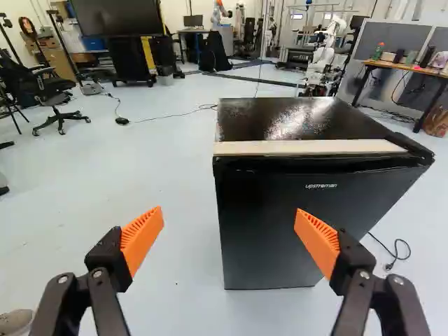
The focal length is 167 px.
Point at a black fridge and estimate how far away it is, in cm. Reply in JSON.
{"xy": [301, 115], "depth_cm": 52.1}
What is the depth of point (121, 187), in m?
1.400
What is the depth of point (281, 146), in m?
0.386
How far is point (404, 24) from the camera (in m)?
2.057
